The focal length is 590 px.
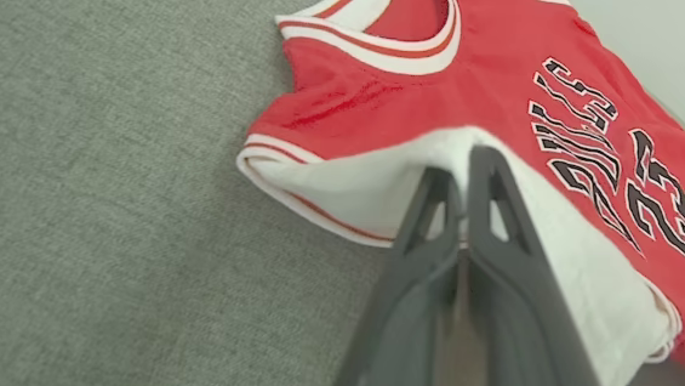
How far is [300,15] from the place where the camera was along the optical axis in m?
0.234

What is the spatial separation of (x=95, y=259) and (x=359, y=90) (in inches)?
4.21

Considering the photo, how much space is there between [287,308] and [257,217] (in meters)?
0.029

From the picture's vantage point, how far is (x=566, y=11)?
396 millimetres

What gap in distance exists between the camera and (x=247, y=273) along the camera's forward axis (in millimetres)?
181

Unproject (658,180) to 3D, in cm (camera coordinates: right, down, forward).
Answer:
(20.1, -0.7, 34.3)

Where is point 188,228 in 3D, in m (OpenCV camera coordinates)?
(-0.041, 0.010, 0.177)

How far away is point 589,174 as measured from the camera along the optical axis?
0.297m

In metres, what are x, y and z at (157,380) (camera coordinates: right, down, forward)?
(-0.044, 0.046, 0.159)

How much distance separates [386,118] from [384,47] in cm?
4.2

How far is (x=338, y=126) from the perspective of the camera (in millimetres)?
210

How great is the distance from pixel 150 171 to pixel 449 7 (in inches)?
7.27

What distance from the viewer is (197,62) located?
20.4cm

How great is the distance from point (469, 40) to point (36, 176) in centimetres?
20.9

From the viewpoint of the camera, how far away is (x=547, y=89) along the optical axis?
1.057 ft

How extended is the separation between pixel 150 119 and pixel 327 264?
0.068m

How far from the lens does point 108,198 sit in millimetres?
171

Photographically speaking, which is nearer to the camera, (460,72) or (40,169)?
(40,169)

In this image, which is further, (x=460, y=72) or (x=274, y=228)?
(x=460, y=72)

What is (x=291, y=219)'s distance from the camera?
0.194 meters
